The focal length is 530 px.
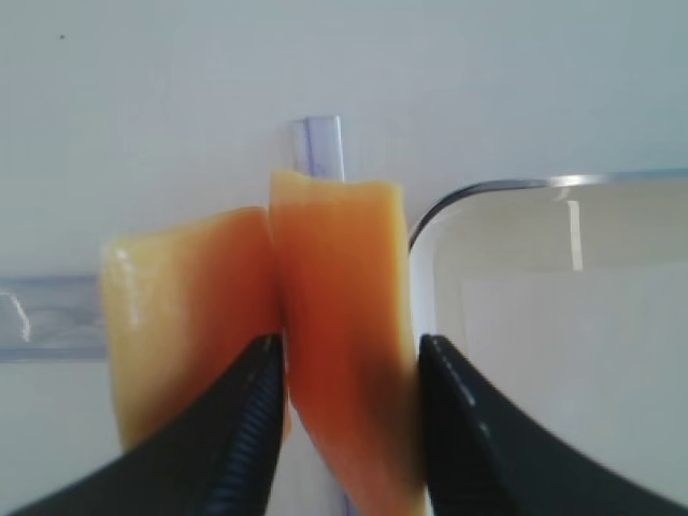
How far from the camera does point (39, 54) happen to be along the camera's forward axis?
0.635 feet

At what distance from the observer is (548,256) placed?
0.178 m

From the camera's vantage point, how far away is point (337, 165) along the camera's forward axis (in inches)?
7.18

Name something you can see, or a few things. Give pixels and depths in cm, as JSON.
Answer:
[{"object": "tray", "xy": [560, 321], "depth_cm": 18.2}]

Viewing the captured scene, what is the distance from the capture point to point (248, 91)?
182mm

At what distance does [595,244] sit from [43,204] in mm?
203

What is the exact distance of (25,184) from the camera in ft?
0.676

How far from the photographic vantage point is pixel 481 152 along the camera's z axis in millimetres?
173

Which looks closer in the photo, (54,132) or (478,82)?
(478,82)

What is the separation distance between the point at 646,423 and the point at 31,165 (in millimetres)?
243

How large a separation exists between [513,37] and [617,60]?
0.031m

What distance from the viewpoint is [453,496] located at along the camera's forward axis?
88 millimetres

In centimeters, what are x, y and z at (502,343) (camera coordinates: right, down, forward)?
(5.6, 3.8, 18.7)

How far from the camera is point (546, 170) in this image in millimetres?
171

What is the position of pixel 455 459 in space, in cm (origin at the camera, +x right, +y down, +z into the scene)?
(1.8, 3.6, 8.6)

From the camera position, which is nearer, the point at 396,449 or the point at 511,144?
the point at 396,449

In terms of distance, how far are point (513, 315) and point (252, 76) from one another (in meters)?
0.122
